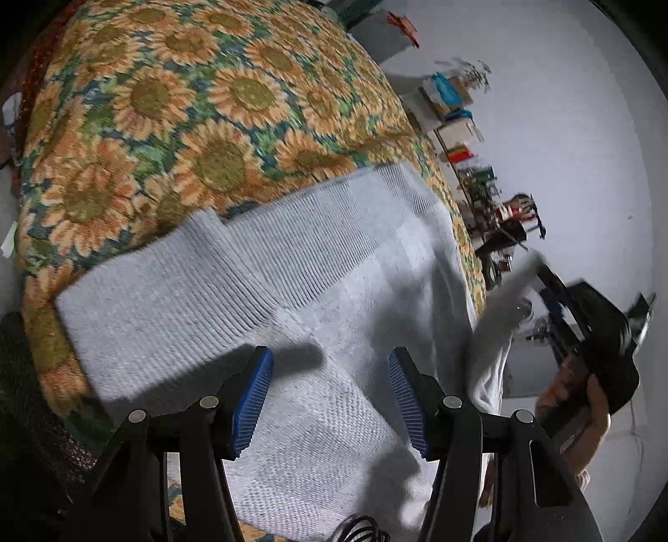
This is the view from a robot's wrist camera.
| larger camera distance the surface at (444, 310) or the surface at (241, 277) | the surface at (444, 310) |
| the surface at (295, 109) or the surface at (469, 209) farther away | the surface at (469, 209) |
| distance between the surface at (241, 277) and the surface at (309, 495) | 4.9 in |
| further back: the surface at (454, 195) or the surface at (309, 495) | the surface at (454, 195) |
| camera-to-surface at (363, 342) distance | 6.7 in |
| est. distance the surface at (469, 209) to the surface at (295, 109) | 86.1 in |
